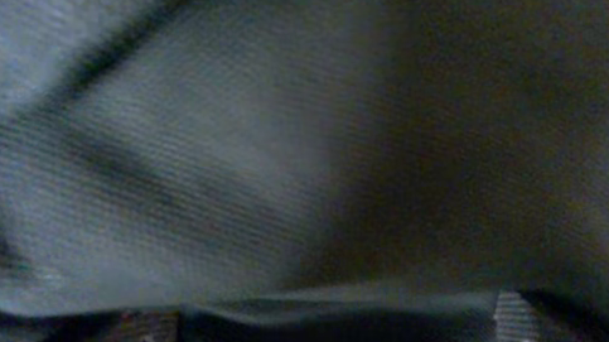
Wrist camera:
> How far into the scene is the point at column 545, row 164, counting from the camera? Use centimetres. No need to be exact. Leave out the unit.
9
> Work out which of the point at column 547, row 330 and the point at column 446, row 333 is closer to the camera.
point at column 547, row 330
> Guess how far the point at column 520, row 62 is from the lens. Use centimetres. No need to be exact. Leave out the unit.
8
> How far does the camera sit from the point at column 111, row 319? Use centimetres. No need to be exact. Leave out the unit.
7
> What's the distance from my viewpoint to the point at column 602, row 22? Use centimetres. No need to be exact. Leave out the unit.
8
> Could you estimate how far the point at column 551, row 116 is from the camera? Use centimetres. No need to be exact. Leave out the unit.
9
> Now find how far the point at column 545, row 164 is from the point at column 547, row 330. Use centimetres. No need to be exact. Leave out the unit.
3
